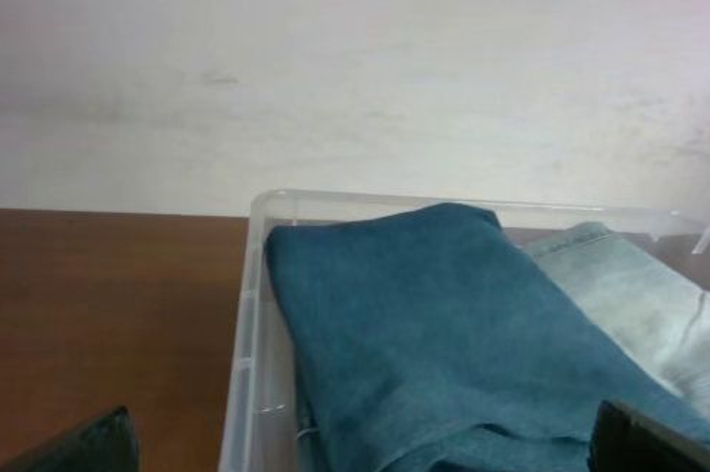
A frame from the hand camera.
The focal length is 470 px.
[request] You're trying to reach the container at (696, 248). Move left or right?
[reply] Easy: right.
[request] Determine if the end effector, advanced 13 centimetres along its pointing direction, would still be short of the container. Return a boolean.
[reply] true
[request] What lateral offset do the fingertips have to make up to be aligned with the dark blue jeans at (461, 369)?
[reply] Should be 4.8 centimetres to the right.
[request] Tell me the distance between the camera and the dark blue jeans at (461, 369).
[reply] Somewhere near 23.7 centimetres.
